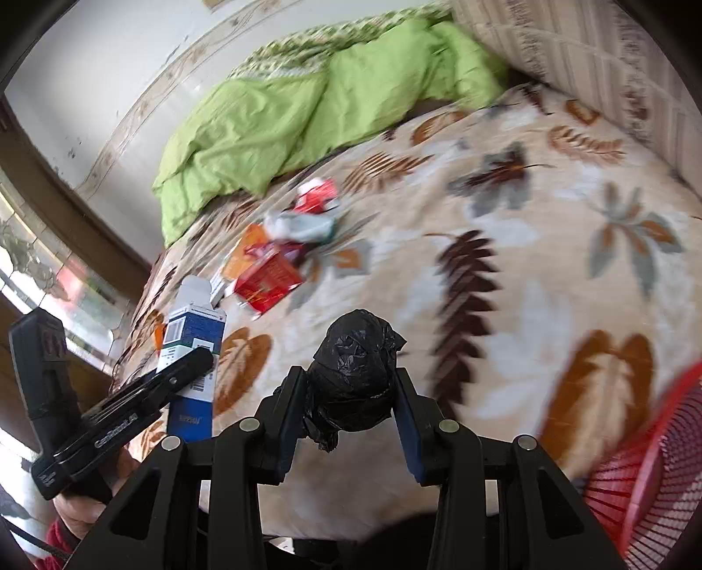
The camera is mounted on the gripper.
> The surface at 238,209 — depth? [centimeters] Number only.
58.9
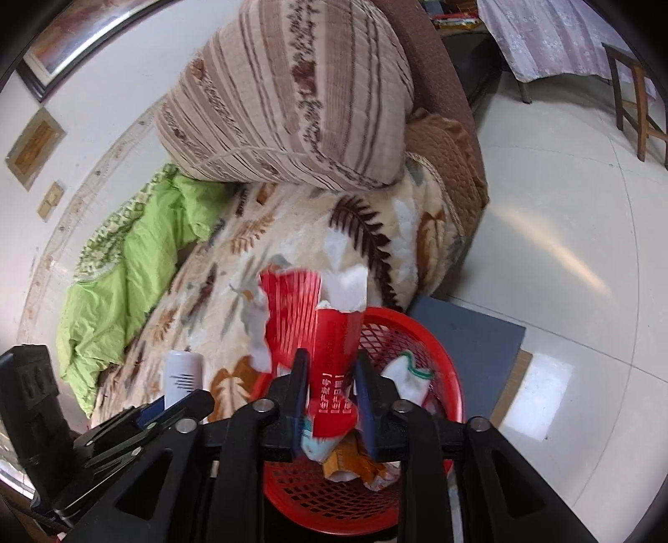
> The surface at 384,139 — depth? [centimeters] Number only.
26.2
